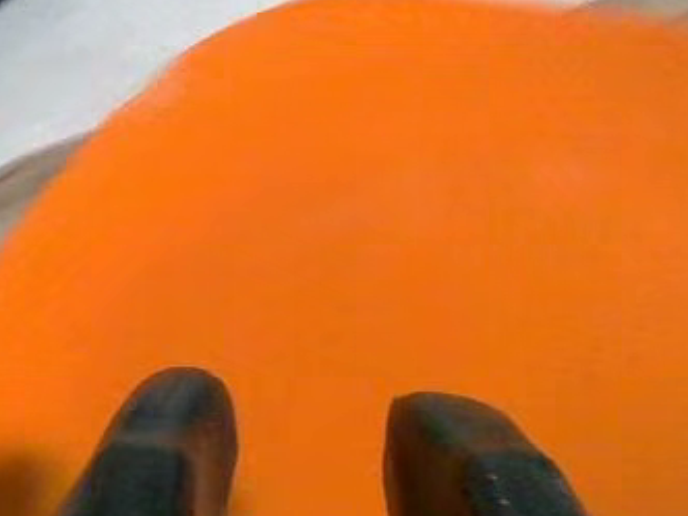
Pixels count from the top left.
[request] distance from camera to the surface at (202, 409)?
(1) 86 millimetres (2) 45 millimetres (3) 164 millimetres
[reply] (1) 86 millimetres
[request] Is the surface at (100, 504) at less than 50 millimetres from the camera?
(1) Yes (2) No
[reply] (2) No
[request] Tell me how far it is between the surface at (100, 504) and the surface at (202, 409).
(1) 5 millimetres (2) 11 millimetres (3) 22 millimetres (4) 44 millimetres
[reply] (3) 22 millimetres
